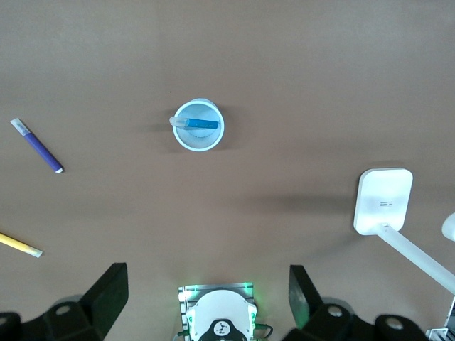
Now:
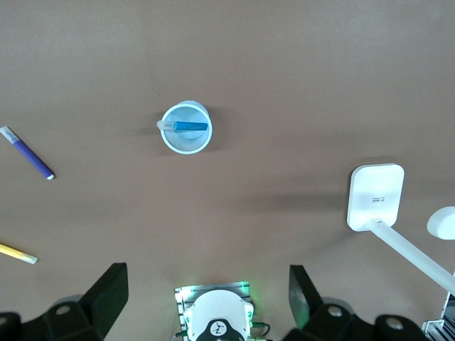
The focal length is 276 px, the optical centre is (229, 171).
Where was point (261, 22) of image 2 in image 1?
[276, 22]
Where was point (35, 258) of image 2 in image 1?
[40, 252]
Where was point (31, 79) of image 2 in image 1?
[45, 72]
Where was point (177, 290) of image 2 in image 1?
[180, 289]
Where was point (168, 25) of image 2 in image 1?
[183, 22]
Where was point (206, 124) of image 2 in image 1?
[217, 122]
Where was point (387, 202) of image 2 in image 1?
[394, 207]
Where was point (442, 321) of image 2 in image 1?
[446, 329]
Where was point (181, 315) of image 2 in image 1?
[183, 314]
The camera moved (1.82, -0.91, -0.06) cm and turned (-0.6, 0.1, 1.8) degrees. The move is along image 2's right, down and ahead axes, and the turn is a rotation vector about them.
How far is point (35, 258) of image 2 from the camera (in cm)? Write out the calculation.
Same point in image 1: (40, 252)
Lens distortion: small
Corrected for the turn = (40, 252) rotated by (0.6, -0.1, -1.8) degrees = (42, 255)
Disparity in x = 42 − 35 = 7 px, too small to triangulate
Depth by eye ≈ 66.0 cm
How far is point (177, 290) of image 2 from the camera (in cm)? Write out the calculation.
Same point in image 1: (180, 289)
Lens distortion: small
Corrected for the turn = (180, 289) rotated by (0.6, -0.1, -1.8) degrees = (183, 287)
Disparity in x = 183 − 177 = 6 px, too small to triangulate
Depth by eye ≈ 72.4 cm
